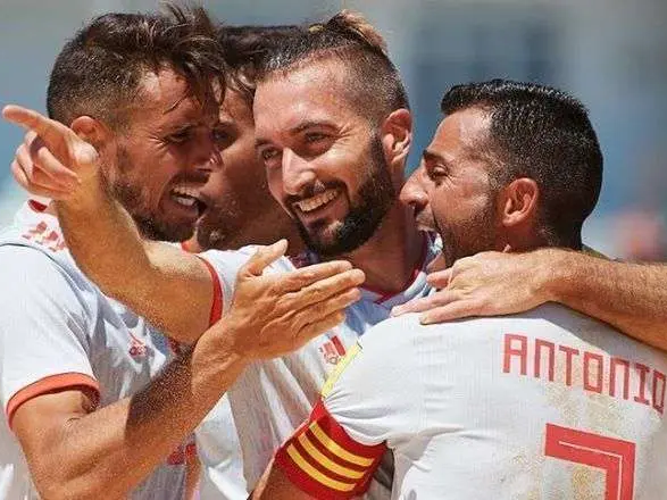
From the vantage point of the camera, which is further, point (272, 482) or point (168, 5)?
point (168, 5)

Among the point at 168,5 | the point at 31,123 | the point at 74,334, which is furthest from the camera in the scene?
the point at 168,5

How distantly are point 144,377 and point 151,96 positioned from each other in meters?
1.02

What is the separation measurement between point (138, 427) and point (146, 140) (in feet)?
6.38

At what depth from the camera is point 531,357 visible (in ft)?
30.6

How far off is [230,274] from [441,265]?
71 centimetres

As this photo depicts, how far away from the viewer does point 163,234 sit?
37.8 feet

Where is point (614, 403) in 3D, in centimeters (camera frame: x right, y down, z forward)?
(73, 40, 951)

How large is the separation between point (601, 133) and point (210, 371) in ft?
85.1

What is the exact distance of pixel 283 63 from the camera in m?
11.6

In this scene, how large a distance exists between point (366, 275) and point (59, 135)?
111 inches

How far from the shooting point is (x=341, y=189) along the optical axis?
37.3ft

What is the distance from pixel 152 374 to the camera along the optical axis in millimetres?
10708

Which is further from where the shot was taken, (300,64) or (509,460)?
(300,64)

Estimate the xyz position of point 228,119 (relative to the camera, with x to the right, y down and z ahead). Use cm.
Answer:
(-35, -44, 1241)

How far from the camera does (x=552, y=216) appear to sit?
9.86 m

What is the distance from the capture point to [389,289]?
1137 centimetres

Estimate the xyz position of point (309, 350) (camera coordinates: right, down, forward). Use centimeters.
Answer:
(-7, 29, 1066)

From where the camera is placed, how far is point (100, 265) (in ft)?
30.0

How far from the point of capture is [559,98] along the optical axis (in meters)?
10.1

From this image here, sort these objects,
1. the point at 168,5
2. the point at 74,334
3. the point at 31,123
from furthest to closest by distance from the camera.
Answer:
the point at 168,5 > the point at 74,334 > the point at 31,123

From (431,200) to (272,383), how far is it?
3.13ft

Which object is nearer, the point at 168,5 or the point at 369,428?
the point at 369,428
